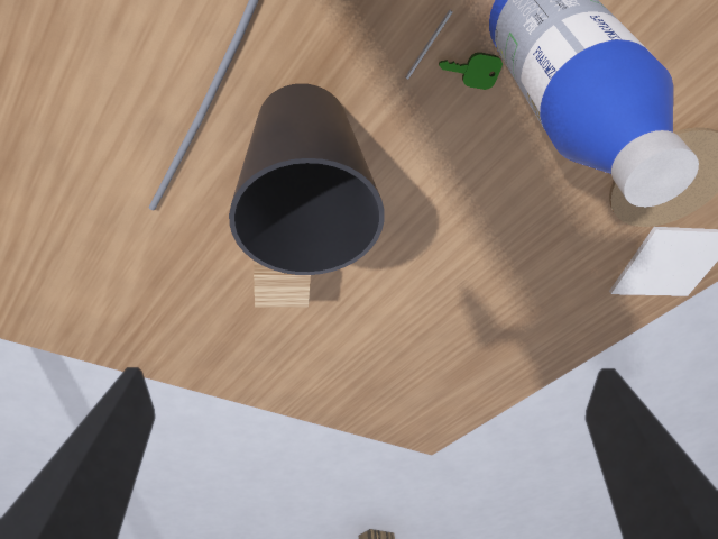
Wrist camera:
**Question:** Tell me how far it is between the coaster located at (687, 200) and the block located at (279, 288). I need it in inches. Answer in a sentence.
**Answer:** I'd say 13.6 inches.

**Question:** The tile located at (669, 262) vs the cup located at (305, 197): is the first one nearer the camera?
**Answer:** No.

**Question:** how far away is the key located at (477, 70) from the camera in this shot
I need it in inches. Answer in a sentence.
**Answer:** The depth is 14.4 inches.

